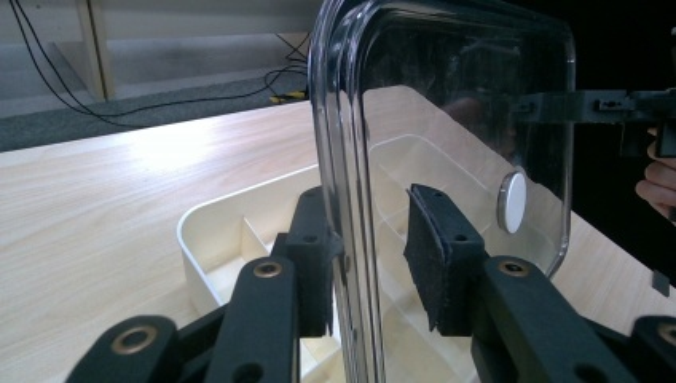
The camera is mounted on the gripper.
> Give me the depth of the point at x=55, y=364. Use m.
0.218 meters
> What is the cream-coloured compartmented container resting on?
The container is resting on a light wooden table.
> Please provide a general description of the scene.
A transparent lid with a small white oval on it stands upright between the black jaws of a gripper. Behind it, a cream-coloured container with divided compartments sits on a pale wooden table. Dark cables lie beyond the table, and part of a person's hand is visible at the right edge.
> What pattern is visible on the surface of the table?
The table surface shows a pale wood-grain pattern.
